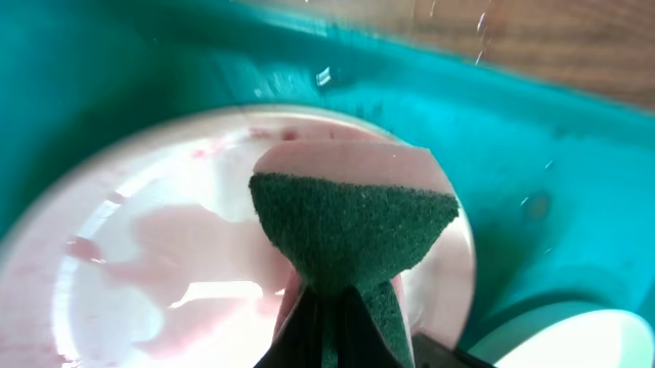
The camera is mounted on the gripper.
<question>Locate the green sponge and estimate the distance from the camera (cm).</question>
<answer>x=353, y=230, 8 centimetres</answer>
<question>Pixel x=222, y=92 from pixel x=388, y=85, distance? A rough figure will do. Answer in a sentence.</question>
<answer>It's about 6 centimetres.</answer>
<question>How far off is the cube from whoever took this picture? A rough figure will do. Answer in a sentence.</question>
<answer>I can't answer that: there isn't a cube in the photo.</answer>
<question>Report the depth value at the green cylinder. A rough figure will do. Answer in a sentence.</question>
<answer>I don't see any green cylinder in this image.</answer>
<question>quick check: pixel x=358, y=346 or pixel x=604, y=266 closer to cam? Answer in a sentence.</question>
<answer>It looks like pixel x=358, y=346 is nearer.</answer>
